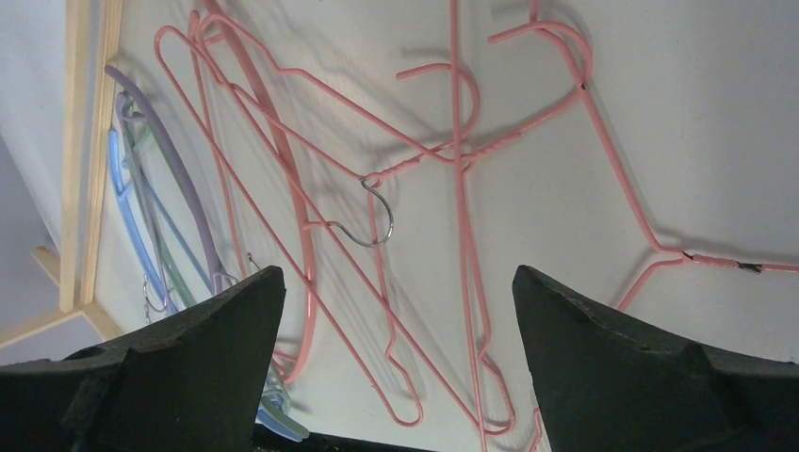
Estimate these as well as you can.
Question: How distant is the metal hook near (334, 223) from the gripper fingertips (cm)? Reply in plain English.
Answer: From the fingertips, the distance to the metal hook near (334, 223) comes to 20.6 cm.

